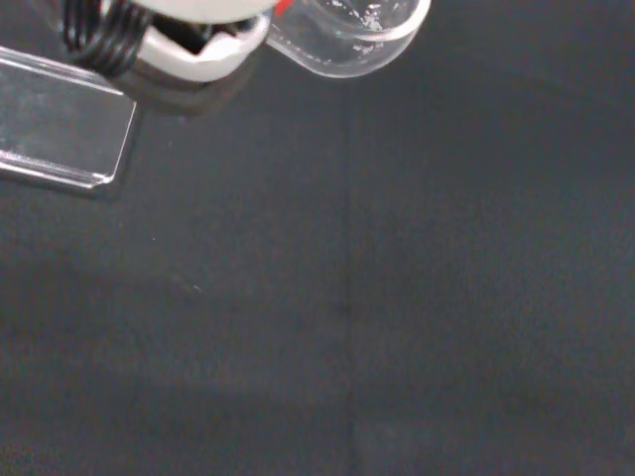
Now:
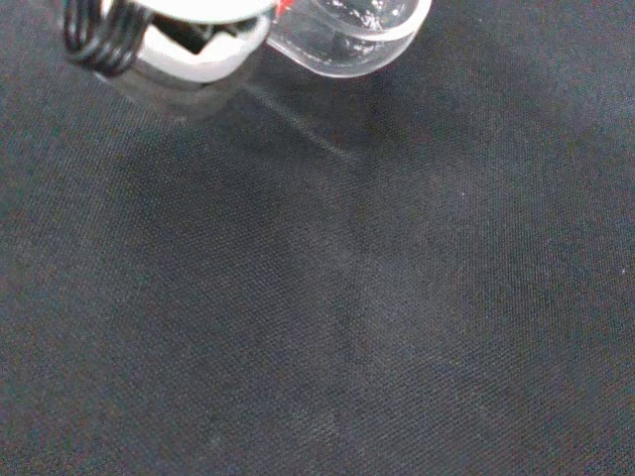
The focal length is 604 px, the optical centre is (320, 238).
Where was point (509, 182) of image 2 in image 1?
[400, 238]
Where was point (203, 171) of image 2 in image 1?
[302, 237]
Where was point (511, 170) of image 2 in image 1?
[400, 234]
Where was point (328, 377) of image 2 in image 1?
[349, 295]
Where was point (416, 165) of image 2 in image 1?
[368, 233]
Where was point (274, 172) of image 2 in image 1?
[323, 236]
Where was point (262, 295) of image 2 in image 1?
[326, 273]
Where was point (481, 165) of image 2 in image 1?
[390, 233]
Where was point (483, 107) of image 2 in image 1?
[389, 213]
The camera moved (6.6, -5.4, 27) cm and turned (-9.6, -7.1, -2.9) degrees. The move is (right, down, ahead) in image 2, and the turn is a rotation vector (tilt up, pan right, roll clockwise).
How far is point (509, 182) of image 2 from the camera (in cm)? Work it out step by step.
Same point in image 1: (400, 238)
Lens distortion: small
Without the rotation = (400, 238) rotated by (9.6, 7.1, 2.9) degrees = (482, 141)
Shift in y = 141 − 182 = -41 px
Pixels from centre = 141 − 238 = -97 px
Depth = (focal length × move down − pixels from centre × move ahead) ÷ shift = (604 × (-5.4) − (-97) × 27) ÷ (-41) = (-3261.6 − (-2619)) ÷ (-41) = -642.6 ÷ (-41) = 15.7 cm
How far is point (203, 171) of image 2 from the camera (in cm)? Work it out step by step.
Same point in image 1: (302, 237)
Lens distortion: small
Without the rotation = (302, 237) rotated by (9.6, 7.1, 2.9) degrees = (380, 136)
Shift in x = 380 − 203 = 177 px
Pixels from centre = 380 − 320 = 60 px
Depth = (focal length × move right − pixels from centre × move ahead) ÷ shift = (604 × 6.6 − 60 × 27) ÷ 177 = (3986.4 − 1620) ÷ 177 = 2366.4 ÷ 177 = 13.4 cm
